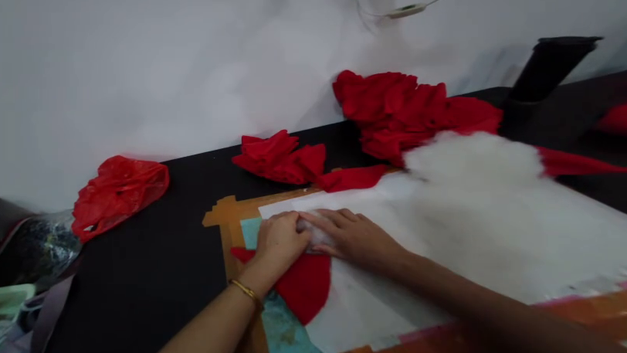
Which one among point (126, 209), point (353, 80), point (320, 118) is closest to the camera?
point (126, 209)

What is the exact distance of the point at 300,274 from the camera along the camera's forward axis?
39.6 cm

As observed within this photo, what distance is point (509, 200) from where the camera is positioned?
466mm

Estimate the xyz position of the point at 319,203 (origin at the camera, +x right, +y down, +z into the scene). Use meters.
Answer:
(0.007, 0.068, 0.513)

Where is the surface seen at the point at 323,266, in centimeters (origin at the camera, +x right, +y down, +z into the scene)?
(0.8, 16.8, 40.5)

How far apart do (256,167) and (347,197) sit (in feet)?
0.67

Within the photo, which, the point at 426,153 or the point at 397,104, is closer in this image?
the point at 426,153

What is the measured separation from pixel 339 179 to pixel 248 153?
0.21m

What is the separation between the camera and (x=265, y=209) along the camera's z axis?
0.51 metres

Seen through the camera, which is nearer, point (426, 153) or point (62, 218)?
point (426, 153)

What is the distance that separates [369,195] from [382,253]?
160 mm

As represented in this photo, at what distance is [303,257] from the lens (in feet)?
1.34

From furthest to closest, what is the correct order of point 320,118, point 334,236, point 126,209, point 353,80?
point 320,118, point 353,80, point 126,209, point 334,236

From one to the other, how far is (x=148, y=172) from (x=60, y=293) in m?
0.32

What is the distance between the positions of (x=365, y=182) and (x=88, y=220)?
0.61m

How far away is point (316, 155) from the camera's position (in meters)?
0.58

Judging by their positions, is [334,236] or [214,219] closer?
[334,236]

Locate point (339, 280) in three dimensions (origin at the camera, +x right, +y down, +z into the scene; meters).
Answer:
(0.030, 0.199, 0.427)

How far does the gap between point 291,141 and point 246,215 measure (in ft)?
0.84

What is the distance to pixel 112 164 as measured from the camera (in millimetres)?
505

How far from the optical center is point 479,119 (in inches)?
24.15

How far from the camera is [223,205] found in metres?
0.52

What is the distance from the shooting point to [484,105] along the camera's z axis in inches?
25.65
